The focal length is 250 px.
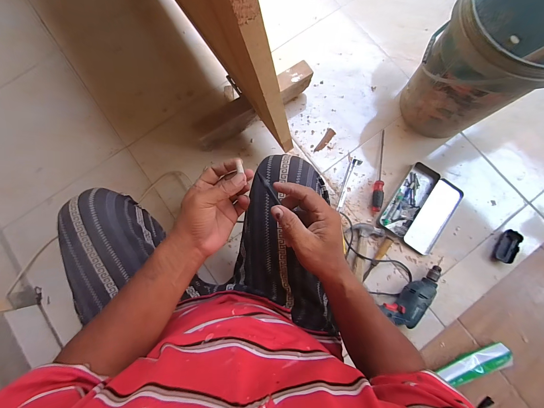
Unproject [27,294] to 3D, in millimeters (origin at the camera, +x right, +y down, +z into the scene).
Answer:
(-779, 287, 791)

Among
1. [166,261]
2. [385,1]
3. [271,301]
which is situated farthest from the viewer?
[385,1]

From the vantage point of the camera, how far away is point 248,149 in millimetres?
888

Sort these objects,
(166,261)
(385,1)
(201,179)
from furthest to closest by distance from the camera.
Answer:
(385,1) → (201,179) → (166,261)

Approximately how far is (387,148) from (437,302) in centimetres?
52.6

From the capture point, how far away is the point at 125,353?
0.315 m

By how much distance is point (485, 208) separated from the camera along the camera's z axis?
83.7cm

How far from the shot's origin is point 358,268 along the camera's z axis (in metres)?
0.773

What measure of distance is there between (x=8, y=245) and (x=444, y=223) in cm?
145.7

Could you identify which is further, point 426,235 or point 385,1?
point 385,1

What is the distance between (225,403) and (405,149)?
88.9 cm

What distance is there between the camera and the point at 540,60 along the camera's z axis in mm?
669

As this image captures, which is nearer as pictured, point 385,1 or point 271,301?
point 271,301

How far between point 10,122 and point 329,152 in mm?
1155

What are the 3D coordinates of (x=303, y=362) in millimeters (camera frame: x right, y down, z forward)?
(40, 203, 318)

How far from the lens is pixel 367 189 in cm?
85.9

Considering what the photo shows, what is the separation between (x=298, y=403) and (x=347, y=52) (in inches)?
42.69

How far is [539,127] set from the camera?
0.950 m

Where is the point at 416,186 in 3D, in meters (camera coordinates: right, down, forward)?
(0.495, -0.060, 0.852)

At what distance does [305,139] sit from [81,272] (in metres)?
0.732

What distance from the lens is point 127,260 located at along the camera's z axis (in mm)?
441

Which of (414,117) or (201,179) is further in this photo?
(414,117)

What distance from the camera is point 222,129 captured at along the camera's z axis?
2.540 feet
